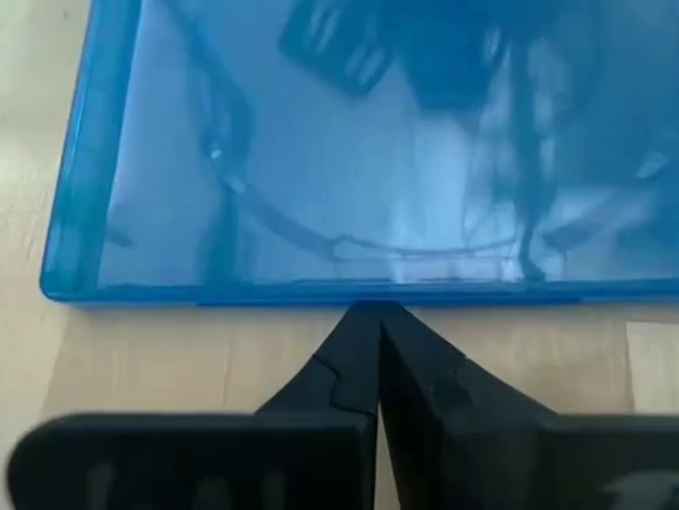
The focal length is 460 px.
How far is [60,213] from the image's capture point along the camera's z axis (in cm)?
12.5

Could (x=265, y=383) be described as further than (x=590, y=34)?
No

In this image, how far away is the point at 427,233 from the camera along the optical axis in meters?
0.117

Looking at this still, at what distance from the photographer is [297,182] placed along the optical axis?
125 millimetres

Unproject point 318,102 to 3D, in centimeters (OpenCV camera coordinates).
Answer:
(-0.6, -4.4, 13.3)

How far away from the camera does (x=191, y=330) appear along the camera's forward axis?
115 mm

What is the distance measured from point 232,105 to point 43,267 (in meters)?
0.069

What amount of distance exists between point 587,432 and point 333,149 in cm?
10.4

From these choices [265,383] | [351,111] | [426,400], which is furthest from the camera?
[351,111]

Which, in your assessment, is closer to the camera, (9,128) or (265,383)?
(265,383)

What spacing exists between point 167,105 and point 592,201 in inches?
4.80

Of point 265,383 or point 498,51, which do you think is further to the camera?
point 498,51

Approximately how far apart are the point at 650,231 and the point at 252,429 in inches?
4.53

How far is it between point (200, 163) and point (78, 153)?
0.037 metres

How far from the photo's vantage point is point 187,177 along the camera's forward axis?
5.04 inches

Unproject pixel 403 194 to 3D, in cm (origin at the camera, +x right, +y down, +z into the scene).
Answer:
(1.7, -1.6, 12.1)

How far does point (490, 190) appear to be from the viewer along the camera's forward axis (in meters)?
0.119

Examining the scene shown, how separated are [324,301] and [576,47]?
102mm

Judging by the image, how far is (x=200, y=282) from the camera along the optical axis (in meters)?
0.117

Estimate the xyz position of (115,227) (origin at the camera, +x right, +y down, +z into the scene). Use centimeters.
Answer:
(-6.2, -0.8, 12.4)

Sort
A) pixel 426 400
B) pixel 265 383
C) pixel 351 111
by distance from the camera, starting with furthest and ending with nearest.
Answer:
pixel 351 111 → pixel 265 383 → pixel 426 400

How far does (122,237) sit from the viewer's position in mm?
123

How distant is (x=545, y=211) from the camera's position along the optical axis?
0.382ft
